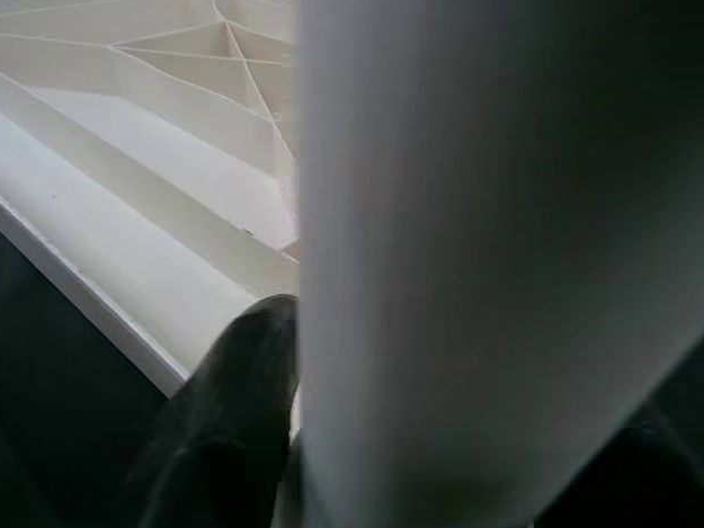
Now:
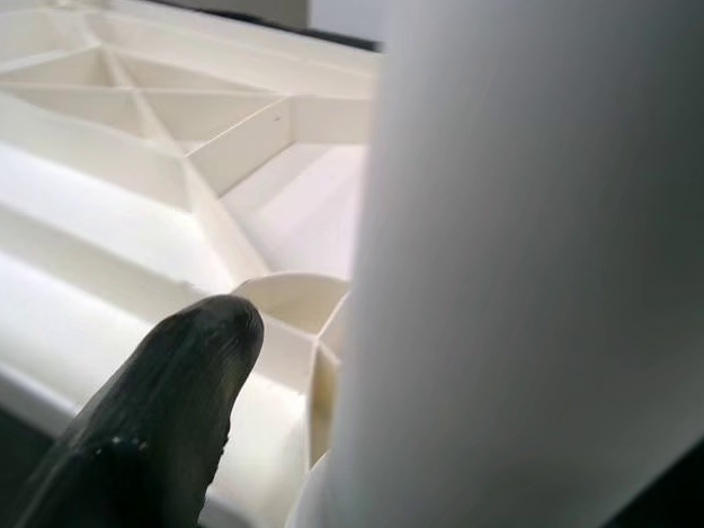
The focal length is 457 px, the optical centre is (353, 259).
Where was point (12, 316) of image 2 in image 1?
[109, 245]
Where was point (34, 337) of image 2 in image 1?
[122, 264]
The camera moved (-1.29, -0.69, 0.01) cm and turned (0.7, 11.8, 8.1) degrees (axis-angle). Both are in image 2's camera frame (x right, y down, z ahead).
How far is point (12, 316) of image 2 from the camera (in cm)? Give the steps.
Match in image 1: (109, 245)
Lens distortion: small
With the camera's turn undone = (109, 245) rotated by (-0.7, -11.8, -8.1) degrees = (-28, 296)
Disparity in x = -28 − 12 = -40 px
Pixels from centre = -28 − 353 = -381 px
Depth = (focal length × move right − pixels from centre × move ahead) / disparity = (457 × (-1.29) − (-381) × 0.01) / (-40) = (-589.53 − (-3.81)) / (-40) = -585.72 / (-40) = 14.6 cm
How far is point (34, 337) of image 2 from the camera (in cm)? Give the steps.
Match in image 1: (122, 264)
Lens distortion: small
With the camera's turn undone = (122, 264) rotated by (-0.7, -11.8, -8.1) degrees = (-8, 315)
Disparity in x = -8 − 34 = -42 px
Pixels from centre = -8 − 353 = -361 px
Depth = (focal length × move right − pixels from centre × move ahead) / disparity = (457 × (-1.29) − (-361) × 0.01) / (-42) = (-589.53 − (-3.61)) / (-42) = -585.92 / (-42) = 14.0 cm
